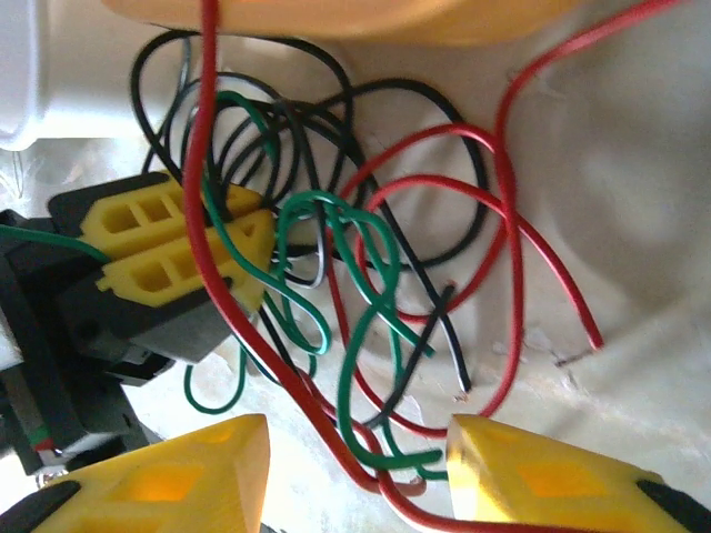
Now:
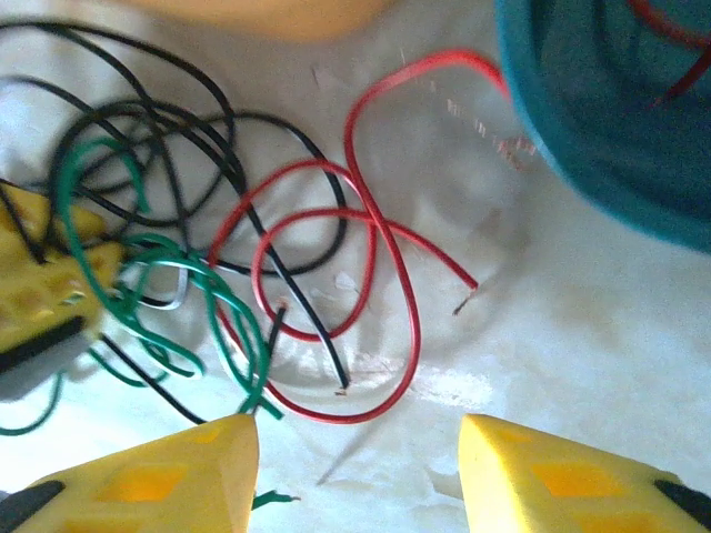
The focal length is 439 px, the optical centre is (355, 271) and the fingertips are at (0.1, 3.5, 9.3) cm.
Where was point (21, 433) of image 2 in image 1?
[216, 413]
